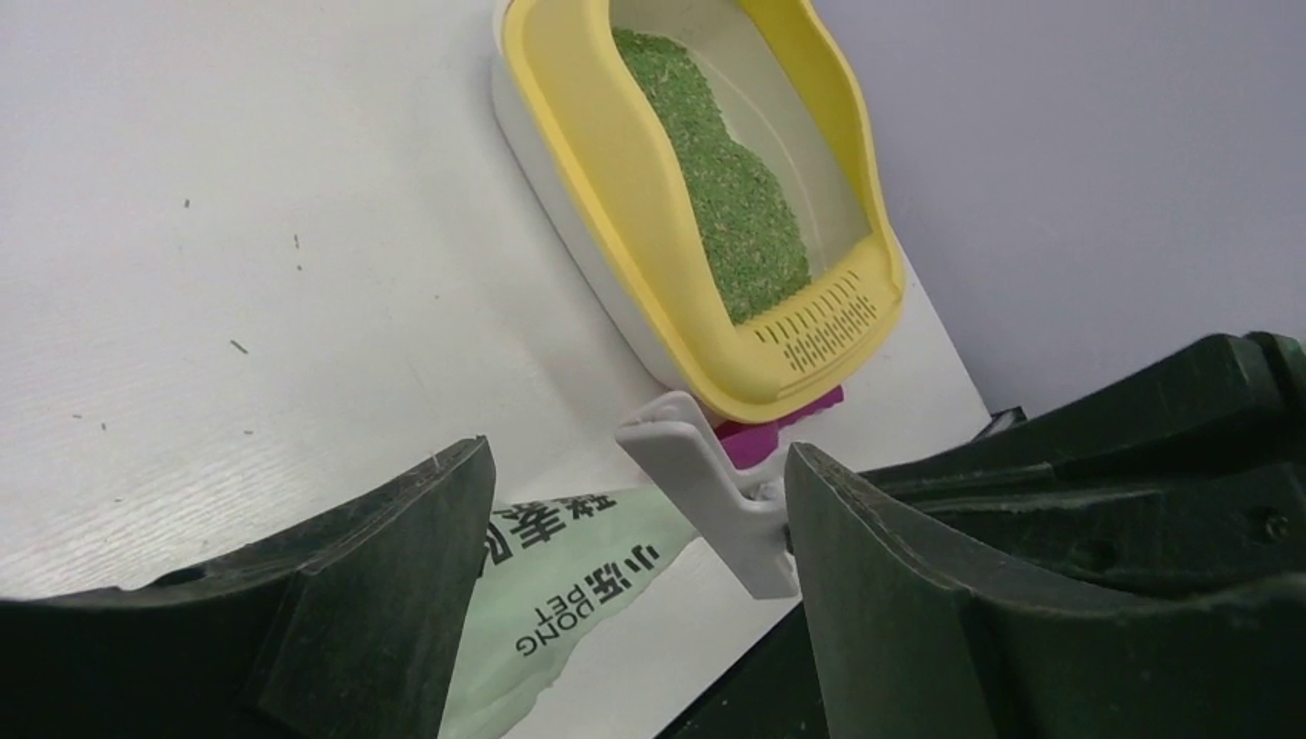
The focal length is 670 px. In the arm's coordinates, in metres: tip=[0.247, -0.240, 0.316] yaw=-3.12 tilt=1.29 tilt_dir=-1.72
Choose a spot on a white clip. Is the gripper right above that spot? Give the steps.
White clip: pixel (727, 499)
Where the gripper would land: (391, 556)
Error right in the picture ≈ 0.041 m
Error up in the picture ≈ -0.004 m
Picture right, in the arm's axes = (cos(yaw), sin(yaw)) = (cos(-3.12), sin(-3.12)) = (-1.000, -0.022)
Picture up, in the arm's axes = (-sin(yaw), cos(yaw)) = (0.022, -1.000)
Move = error right · picture right + error up · picture up = 0.041 · (-1.000, -0.022) + (-0.004) · (0.022, -1.000) = (-0.041, 0.003) m
Target = tip + move = (0.247, -0.240) + (-0.041, 0.003) = (0.206, -0.237) m
Length of the move = √((-0.041)² + 0.003²) = 0.041 m
Lined up (within 0.02 m)? 0.041 ≥ 0.02, so no
